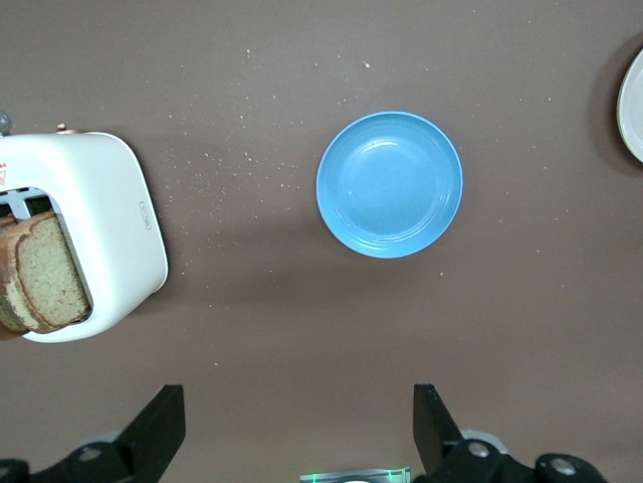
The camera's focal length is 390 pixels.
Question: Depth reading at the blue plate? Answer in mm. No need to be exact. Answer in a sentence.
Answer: The camera is separated from the blue plate by 538 millimetres.

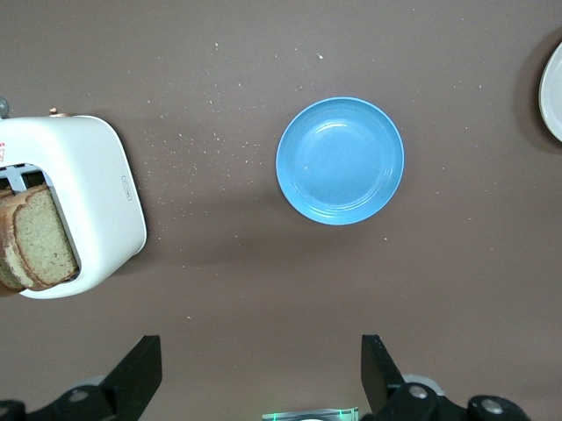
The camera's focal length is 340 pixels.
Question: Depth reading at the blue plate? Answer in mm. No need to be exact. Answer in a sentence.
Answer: The camera is separated from the blue plate by 537 millimetres.

